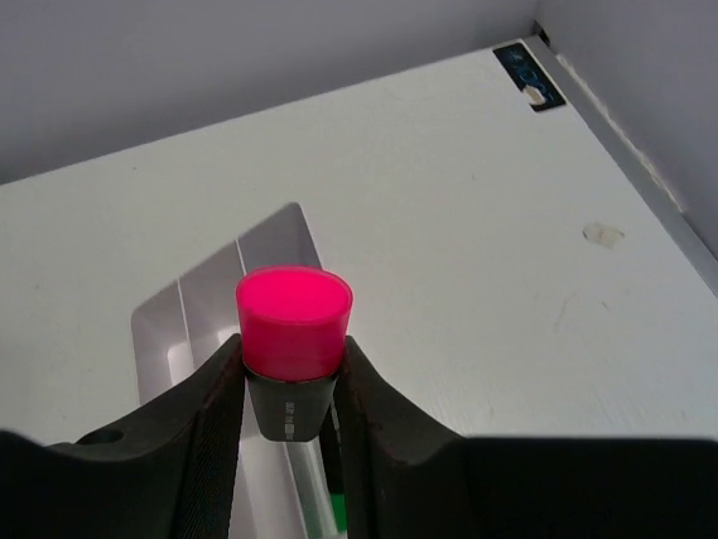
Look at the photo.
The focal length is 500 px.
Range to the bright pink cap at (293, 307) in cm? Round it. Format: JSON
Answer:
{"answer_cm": 12}
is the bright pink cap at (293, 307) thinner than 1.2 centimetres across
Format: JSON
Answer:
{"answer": false}
